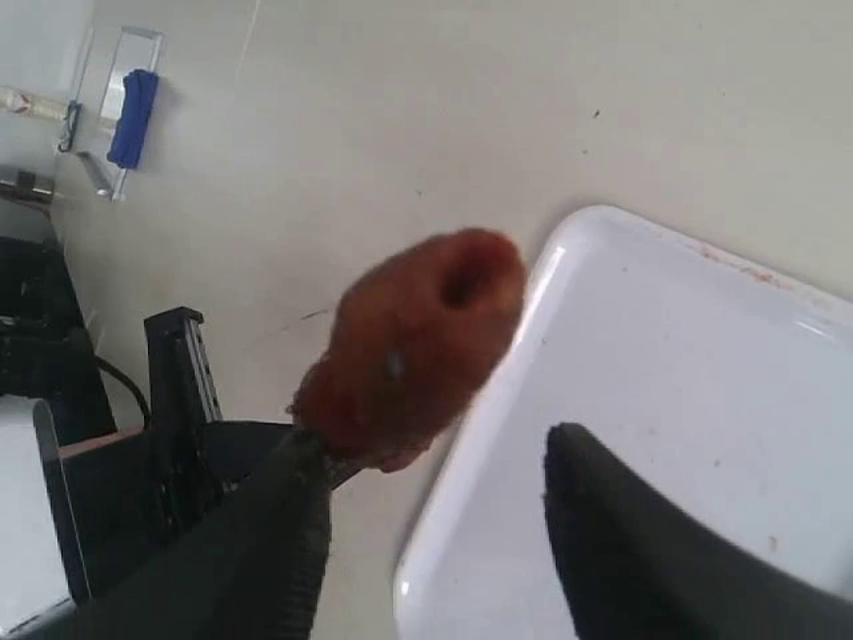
- Distance the end effector must still advance to draw level with the white tray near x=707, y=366 in centimetres?
- 13.5 cm.
- does the gripper need to shift right to line up with the white tray
- Yep.
